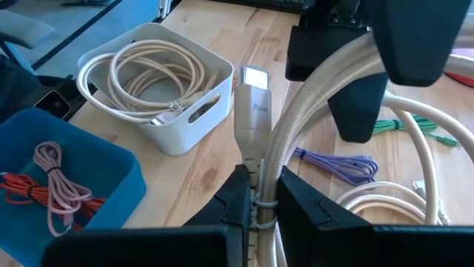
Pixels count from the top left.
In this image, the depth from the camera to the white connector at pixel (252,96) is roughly 10 cm.
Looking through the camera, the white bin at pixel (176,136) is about 31 cm away.
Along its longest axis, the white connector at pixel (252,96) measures 5 cm.
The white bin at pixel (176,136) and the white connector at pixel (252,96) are 23 cm apart.
